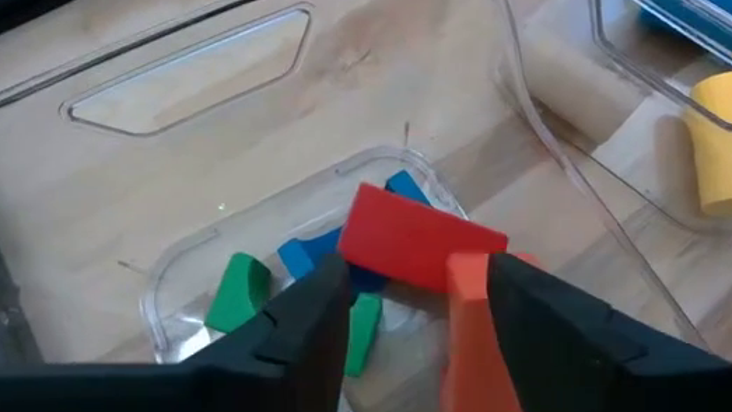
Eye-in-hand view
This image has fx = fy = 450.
The point at (255,74) sits 9.6 inches from the camera.
The estimated distance from the point at (303,4) to the point at (559,363) is 9.6 inches.
Taking depth into account, the point at (255,74) and the point at (251,402) are 8.8 inches apart.
